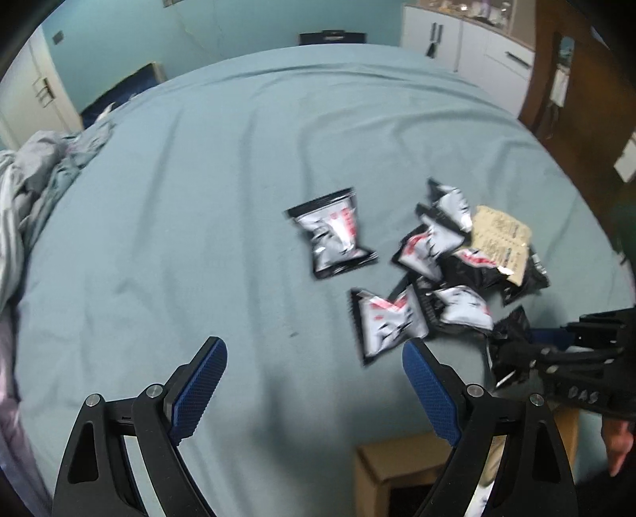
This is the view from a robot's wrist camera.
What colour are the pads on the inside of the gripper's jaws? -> The pads are dark blue.
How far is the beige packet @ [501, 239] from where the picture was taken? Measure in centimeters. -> 19.4
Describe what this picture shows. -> A black gripper reaches over a bed where a group of small wrapped packets lies, with a cardboard box near the edge and a room with cabinets behind.
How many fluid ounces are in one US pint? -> There are 16 US fluid ounces in one US pint.
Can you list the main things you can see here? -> I can see a bed with a fitted sheet, several small shiny packets, a cardboard box, crumpled bedding, white cabinets and black gripper parts.
